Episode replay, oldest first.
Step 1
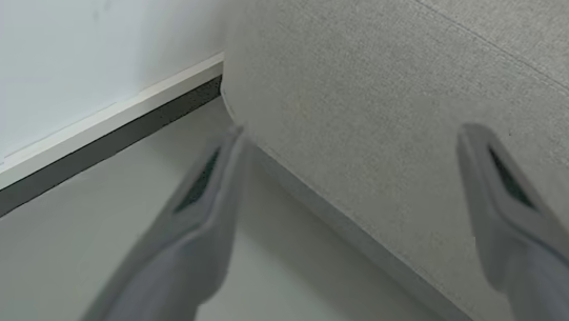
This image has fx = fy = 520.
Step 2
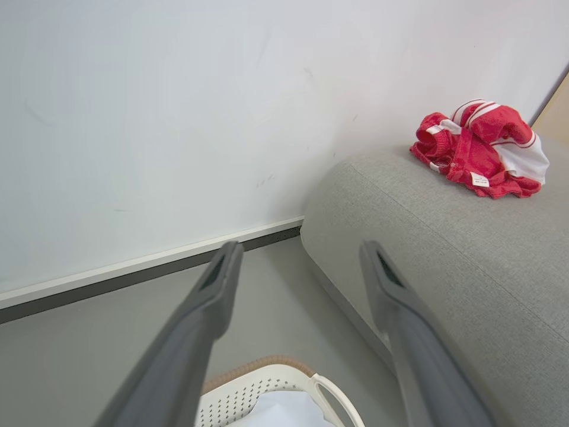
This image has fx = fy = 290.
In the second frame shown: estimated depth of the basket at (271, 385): 420 mm
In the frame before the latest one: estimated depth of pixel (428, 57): 362 mm
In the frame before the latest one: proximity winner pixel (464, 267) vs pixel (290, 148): Pixel (464, 267)
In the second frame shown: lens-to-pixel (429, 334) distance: 65 mm
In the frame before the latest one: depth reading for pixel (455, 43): 353 mm
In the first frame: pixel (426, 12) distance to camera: 363 mm
